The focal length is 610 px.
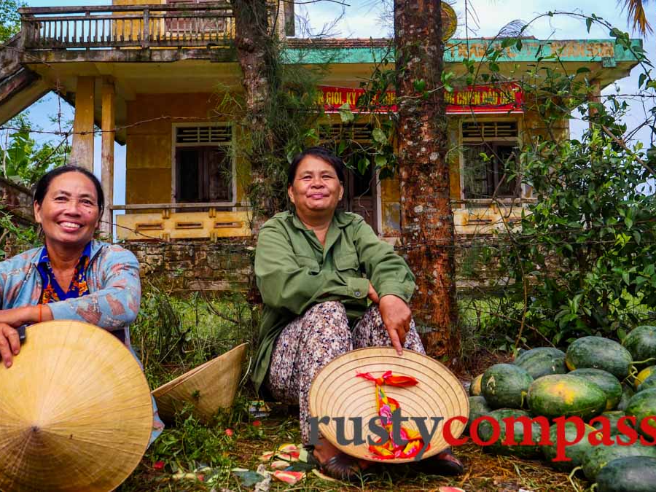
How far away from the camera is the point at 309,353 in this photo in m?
2.49

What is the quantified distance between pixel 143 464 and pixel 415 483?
1.07 m

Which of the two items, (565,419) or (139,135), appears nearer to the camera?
(565,419)

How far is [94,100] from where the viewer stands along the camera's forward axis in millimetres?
10049

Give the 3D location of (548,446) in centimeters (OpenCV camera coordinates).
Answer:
(86, 78, 240)

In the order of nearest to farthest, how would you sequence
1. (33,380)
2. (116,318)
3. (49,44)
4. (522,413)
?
(33,380) → (116,318) → (522,413) → (49,44)

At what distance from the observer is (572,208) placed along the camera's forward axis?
391cm

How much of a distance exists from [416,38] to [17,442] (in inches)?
117

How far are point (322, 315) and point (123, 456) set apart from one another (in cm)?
99

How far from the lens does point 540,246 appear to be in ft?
12.9

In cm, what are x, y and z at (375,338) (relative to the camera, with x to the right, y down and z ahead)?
(21, 40, 268)

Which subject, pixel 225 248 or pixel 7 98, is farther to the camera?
pixel 7 98

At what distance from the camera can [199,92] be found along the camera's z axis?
1082 centimetres

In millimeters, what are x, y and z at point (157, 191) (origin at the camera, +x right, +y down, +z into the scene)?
(-2944, -945, 10542)

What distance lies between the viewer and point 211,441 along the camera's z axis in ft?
8.51

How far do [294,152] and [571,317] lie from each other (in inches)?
75.7

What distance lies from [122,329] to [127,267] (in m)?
0.24

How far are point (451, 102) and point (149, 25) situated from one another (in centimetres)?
665

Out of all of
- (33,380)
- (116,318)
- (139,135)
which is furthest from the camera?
(139,135)

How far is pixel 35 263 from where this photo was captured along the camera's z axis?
91.9 inches

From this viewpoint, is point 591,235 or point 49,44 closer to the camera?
point 591,235

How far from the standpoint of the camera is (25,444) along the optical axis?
177 cm

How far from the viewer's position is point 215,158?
10.7m
